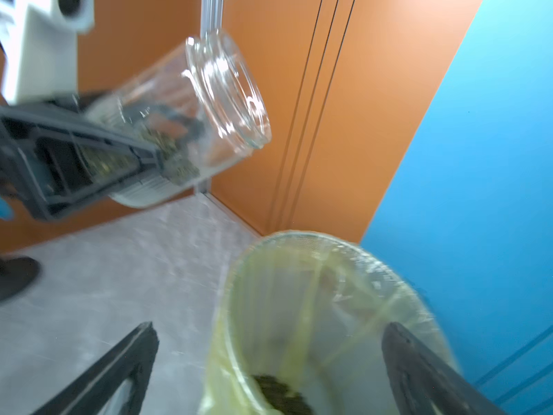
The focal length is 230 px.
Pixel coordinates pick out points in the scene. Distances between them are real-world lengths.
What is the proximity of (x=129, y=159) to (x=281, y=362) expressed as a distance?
1.374 feet

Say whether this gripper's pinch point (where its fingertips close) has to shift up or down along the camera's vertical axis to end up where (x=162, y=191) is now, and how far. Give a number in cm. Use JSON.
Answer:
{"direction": "up", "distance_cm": 6.0}

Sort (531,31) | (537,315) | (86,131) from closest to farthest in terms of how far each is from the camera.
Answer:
(86,131) → (531,31) → (537,315)

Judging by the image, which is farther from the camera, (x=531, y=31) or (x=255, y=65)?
(x=255, y=65)

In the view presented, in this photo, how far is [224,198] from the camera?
2.952 ft

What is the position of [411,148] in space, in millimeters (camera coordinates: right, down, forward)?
(261, -108, 458)

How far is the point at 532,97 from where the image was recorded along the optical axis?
34.6 cm

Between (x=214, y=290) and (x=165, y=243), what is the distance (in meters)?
0.208

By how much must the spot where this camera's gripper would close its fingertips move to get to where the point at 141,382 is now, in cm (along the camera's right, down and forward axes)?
(-4.8, 1.2, -1.0)

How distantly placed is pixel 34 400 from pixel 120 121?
48.6 centimetres

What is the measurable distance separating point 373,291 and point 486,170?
0.896 ft

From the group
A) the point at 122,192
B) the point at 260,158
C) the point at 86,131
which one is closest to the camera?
the point at 86,131

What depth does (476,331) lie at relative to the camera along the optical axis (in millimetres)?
479

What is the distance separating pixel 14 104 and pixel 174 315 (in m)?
0.477

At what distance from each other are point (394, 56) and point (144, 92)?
0.464 m

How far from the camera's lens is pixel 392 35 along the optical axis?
42.5 cm

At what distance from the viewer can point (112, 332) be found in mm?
455

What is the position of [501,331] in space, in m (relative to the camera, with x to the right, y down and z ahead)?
(0.420, 0.216, 0.453)

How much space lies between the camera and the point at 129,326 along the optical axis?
0.470m

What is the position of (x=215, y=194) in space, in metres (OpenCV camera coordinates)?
(-0.248, -0.048, 0.934)

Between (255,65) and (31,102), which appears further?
(255,65)

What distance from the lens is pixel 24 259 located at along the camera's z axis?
0.512 meters

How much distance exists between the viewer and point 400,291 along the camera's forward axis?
337mm

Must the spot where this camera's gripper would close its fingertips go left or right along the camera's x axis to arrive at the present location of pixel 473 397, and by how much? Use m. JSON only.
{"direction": "right", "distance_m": 0.054}

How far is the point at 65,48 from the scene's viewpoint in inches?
6.26

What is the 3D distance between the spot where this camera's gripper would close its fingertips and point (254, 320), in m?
0.301

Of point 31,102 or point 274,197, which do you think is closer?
point 31,102
